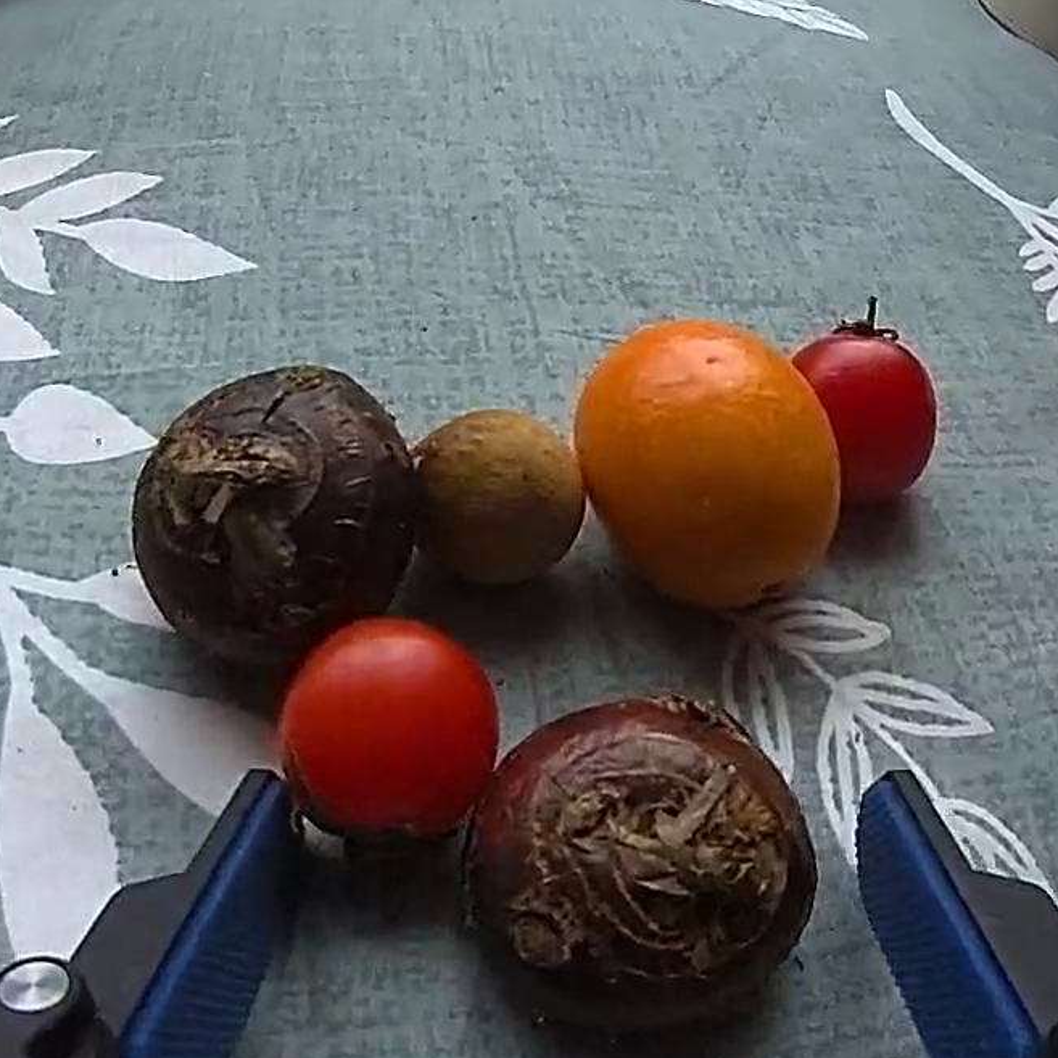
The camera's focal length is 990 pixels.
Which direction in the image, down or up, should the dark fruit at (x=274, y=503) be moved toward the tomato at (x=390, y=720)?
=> down
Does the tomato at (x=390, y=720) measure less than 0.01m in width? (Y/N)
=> N
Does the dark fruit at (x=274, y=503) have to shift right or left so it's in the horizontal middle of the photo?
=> right
